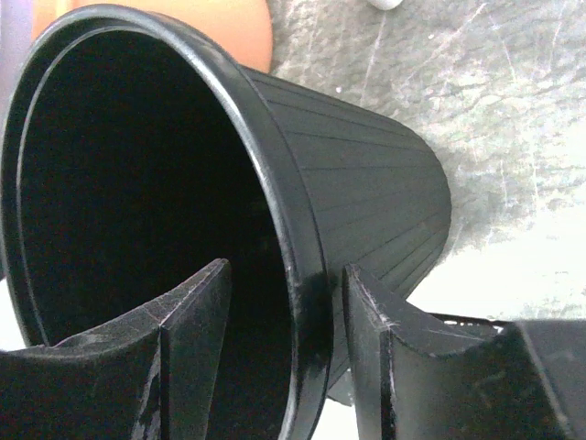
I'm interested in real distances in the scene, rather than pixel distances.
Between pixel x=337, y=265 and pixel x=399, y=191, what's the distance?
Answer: I get 9.0cm.
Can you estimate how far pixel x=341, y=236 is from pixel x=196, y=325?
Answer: Around 6.9cm.
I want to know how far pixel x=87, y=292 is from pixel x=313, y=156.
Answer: About 20.5cm apart.
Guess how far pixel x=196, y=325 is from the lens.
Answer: Close to 10.2cm.
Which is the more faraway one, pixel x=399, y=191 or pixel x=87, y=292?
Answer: Pixel x=87, y=292 is deeper.
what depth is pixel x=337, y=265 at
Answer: Maybe 14.6cm.
